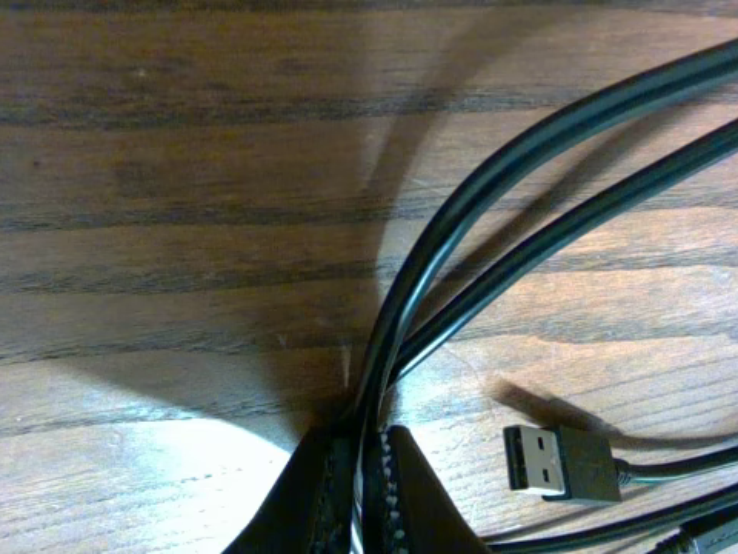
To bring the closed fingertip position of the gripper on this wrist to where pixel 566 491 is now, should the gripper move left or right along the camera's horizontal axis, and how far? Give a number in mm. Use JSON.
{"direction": "right", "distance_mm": 45}

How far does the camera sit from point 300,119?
0.201ft

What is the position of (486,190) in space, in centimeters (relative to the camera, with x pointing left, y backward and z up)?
(-1.7, -7.2, 1.2)

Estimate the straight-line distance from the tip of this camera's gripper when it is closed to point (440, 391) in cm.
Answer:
2.1

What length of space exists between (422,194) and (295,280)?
0.022 m

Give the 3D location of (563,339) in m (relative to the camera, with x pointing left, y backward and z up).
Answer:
(-0.037, -0.097, -0.012)

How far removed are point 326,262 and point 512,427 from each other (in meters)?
0.060

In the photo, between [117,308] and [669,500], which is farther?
[669,500]

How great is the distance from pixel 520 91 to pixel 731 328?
0.269ft

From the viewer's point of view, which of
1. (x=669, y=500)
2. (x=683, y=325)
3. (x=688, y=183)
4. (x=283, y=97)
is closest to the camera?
(x=283, y=97)

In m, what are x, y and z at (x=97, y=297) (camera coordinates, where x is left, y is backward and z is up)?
(0.037, -0.067, -0.003)

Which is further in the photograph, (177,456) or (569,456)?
(569,456)

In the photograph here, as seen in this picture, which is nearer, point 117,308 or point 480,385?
point 117,308

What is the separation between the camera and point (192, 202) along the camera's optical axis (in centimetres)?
6.3

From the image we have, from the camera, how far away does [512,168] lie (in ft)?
0.232

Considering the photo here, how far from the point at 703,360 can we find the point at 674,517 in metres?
0.069

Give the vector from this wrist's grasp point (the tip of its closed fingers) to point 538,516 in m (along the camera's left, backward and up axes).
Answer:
(-0.049, -0.041, -0.032)

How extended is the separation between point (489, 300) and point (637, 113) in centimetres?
3.5

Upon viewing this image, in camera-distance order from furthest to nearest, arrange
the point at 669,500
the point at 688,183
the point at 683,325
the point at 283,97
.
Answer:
the point at 669,500 > the point at 683,325 > the point at 688,183 > the point at 283,97

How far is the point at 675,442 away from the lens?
13.3cm

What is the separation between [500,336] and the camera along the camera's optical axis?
9.2cm

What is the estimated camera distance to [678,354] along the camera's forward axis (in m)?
0.110

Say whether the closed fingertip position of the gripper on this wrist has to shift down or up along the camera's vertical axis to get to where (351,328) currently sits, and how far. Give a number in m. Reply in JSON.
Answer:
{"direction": "up", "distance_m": 0.025}

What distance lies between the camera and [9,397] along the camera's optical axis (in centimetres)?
7.3

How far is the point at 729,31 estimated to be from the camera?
69mm

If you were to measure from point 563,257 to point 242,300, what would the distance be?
0.175 feet

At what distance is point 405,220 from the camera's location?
2.88 inches
